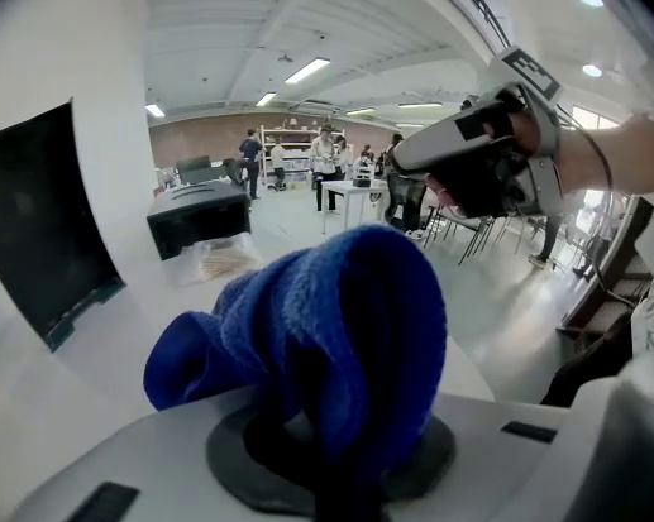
[request] Distance of point x=203, y=202 from the lens in feet?
[reply] 0.8 ft
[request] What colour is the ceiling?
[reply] The ceiling is white.
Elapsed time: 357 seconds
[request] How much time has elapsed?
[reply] 357 seconds
[request] the cloth at x=333, y=327 vs point x=271, y=219, which is further away
[reply] point x=271, y=219
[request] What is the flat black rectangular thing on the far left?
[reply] It looks like a monitor or screen.
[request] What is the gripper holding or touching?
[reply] A blue cloth
[request] Point x=445, y=267 — depth in feet?
[reply] 6.3 ft
